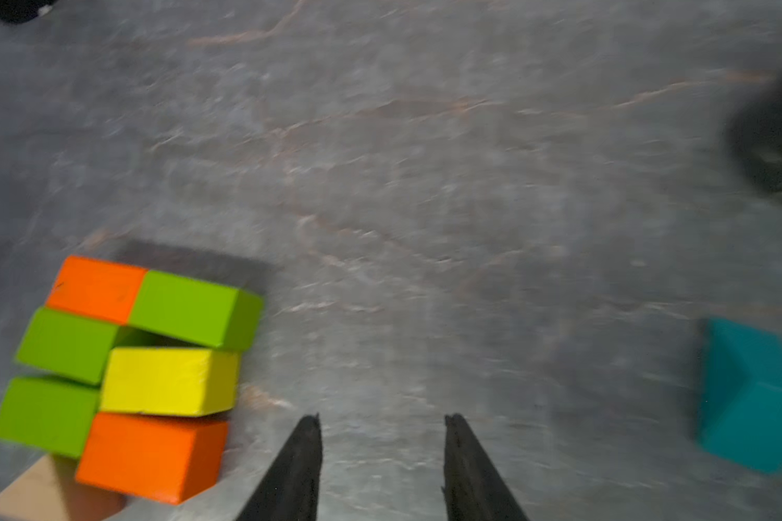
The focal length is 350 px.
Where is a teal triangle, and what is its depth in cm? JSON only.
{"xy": [758, 400], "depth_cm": 14.1}
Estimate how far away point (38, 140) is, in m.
0.293
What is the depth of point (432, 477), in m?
0.171
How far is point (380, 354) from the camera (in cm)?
19.3
